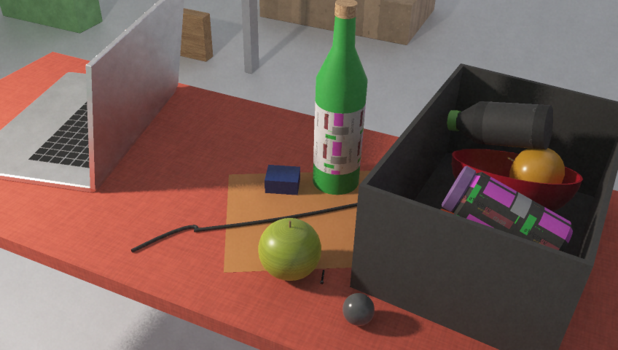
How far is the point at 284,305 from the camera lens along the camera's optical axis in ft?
2.546

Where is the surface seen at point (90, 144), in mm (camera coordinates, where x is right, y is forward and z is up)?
(-324, 895, 45)

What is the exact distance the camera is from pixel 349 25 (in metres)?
0.821

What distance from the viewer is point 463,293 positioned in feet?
2.324

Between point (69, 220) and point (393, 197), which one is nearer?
point (393, 197)

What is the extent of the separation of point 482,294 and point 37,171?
713mm

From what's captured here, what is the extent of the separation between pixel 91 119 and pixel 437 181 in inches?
21.56

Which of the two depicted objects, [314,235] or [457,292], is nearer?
[457,292]

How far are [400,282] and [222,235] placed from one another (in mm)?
277

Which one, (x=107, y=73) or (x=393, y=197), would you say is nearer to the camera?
(x=393, y=197)

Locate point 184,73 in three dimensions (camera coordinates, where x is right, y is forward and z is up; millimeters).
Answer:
(-580, 2812, 475)

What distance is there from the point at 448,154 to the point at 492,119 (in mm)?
228

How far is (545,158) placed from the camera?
0.822 m

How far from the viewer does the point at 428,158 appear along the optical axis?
3.126ft

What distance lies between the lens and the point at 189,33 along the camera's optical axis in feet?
9.365

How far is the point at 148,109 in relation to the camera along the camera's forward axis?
1.091 metres

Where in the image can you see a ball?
(358, 309)

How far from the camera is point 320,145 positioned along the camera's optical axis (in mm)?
923
